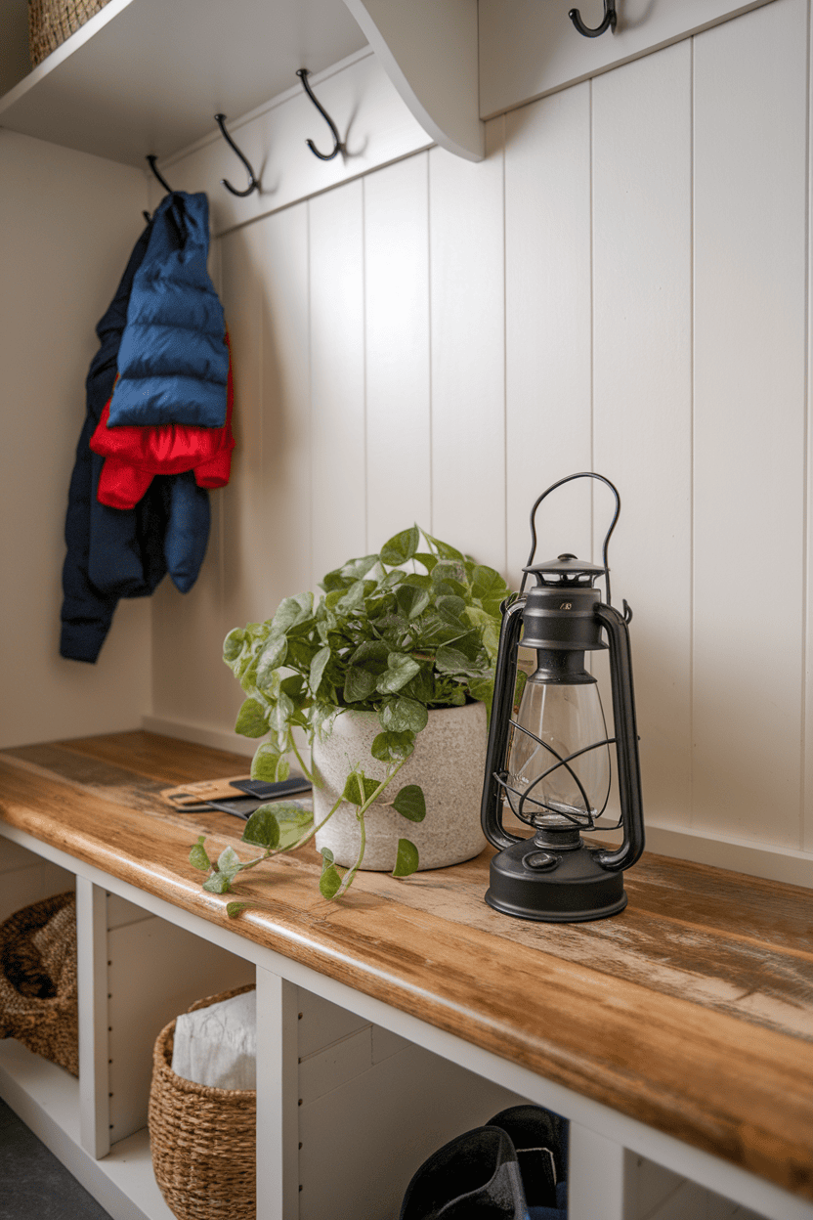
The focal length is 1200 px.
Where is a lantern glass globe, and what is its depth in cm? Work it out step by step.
Position in the image: (552, 742)
Opposite edges: (557, 826), (560, 683)
Apparent size = √((560 - 557)² + (826 - 683)²) = 143 px
Physical size ≈ 10.9 cm
Depth = focal length × physical size / apparent size = 1200 × 10.9 / 143 = 91.5 cm
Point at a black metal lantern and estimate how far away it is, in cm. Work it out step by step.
Position in the image: (562, 746)
Opposite edges: (558, 921), (570, 475)
Apparent size = √((570 - 558)² + (921 - 475)²) = 446 px
Physical size ≈ 34.0 cm
Depth = focal length × physical size / apparent size = 1200 × 34.0 / 446 = 91.5 cm
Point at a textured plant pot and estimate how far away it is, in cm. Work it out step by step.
Position in the image: (424, 767)
Opposite edges: (315, 812), (484, 768)
Apparent size = √((484 - 315)² + (812 - 768)²) = 175 px
Physical size ≈ 14.7 cm
Depth = focal length × physical size / apparent size = 1200 × 14.7 / 175 = 100.8 cm
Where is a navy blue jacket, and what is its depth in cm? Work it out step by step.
Position in the image: (126, 532)
Opposite edges: (93, 660), (170, 196)
Apparent size = √((170 - 93)² + (660 - 196)²) = 470 px
Physical size ≈ 59.7 cm
Depth = focal length × physical size / apparent size = 1200 × 59.7 / 470 = 152.4 cm
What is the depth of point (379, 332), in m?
1.309
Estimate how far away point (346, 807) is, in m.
1.005
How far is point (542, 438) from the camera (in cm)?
115.6
